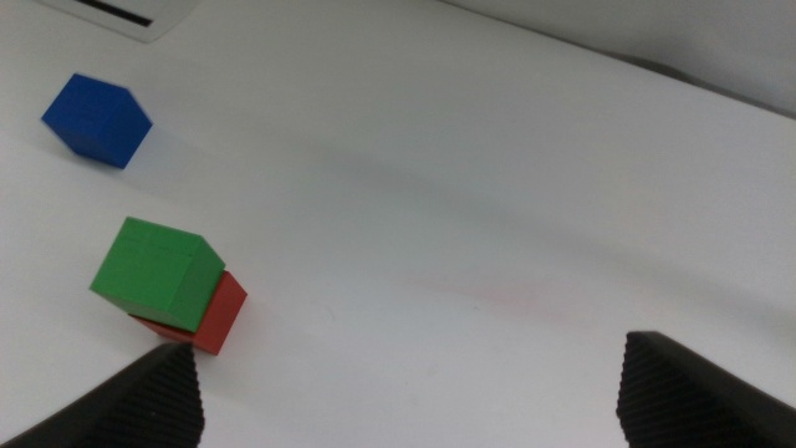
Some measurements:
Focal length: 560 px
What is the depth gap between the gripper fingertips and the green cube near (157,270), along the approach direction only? Approx. 19 centimetres.
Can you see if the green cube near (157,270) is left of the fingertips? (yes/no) Yes.
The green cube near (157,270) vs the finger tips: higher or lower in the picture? Higher.
